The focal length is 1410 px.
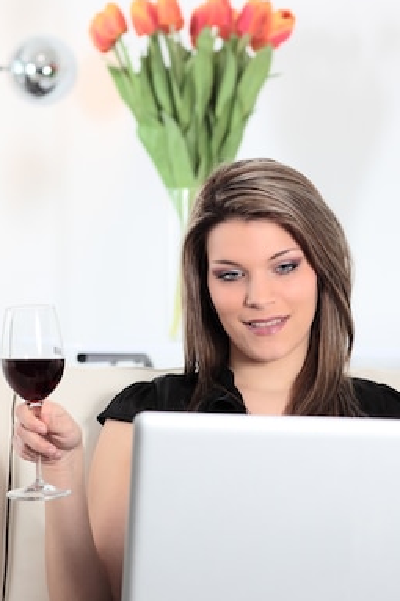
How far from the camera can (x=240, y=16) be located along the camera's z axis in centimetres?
349

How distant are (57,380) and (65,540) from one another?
9.4 inches

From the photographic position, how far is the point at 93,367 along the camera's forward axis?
2.27 metres

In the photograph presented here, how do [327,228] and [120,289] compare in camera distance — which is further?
[120,289]

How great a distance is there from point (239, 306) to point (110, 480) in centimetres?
32

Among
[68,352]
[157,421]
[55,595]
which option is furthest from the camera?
[68,352]

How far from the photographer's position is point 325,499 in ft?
4.57

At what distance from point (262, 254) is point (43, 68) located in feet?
5.68

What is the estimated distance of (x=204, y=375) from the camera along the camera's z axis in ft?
6.99

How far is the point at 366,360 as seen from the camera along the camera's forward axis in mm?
3907

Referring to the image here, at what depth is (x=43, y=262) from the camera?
4.40 meters

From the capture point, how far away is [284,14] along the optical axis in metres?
3.47

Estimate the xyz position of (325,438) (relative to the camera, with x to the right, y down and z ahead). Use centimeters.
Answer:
(12, 14, 138)

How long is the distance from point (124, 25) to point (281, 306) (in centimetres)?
163

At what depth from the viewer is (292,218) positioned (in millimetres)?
2070

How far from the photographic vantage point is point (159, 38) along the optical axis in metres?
3.56

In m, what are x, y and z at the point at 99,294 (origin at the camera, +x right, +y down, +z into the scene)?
(-0.31, -0.02, 4.39)

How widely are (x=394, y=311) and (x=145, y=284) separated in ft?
2.55

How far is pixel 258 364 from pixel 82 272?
2.30m

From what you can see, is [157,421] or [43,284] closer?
[157,421]

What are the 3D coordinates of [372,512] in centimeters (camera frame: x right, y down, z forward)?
(17, 21, 140)

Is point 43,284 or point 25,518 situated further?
point 43,284

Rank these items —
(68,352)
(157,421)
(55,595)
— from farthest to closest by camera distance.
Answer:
(68,352) → (55,595) → (157,421)
